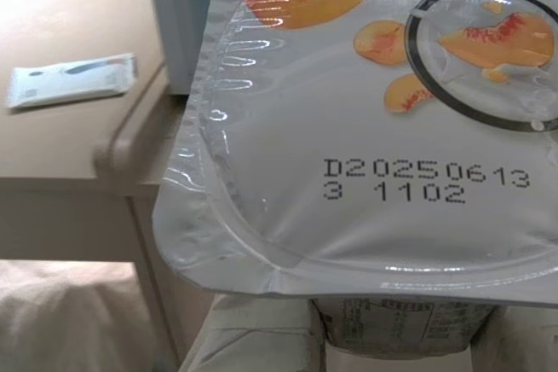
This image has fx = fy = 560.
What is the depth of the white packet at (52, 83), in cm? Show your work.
Real size ≈ 12.4 cm
Endpoints: (8, 89), (135, 73)
Size in the image = √((135 - 8)² + (89 - 73)²) = 128 px
Distance = focal length × real size / size in the image = 560 × 12.4 / 128 = 54.2 cm
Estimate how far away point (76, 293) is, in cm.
72.4
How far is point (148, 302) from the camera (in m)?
0.555
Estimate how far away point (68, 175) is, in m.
0.449
